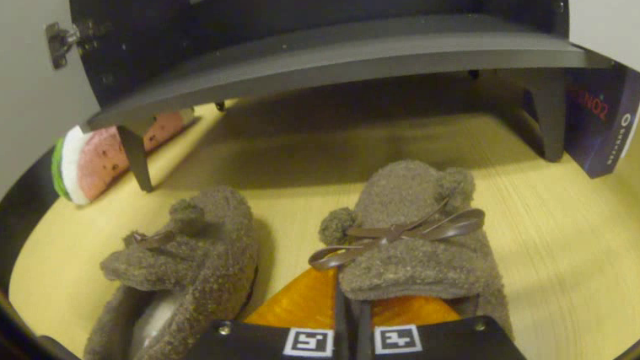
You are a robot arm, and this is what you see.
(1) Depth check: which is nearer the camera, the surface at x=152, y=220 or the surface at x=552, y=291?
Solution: the surface at x=552, y=291
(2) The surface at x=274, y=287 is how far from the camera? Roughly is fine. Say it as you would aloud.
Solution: seven inches
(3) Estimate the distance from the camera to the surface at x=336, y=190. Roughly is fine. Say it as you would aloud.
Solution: nine inches
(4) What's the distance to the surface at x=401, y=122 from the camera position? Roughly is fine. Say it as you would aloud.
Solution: eleven inches
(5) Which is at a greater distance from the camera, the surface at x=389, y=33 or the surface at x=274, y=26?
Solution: the surface at x=274, y=26
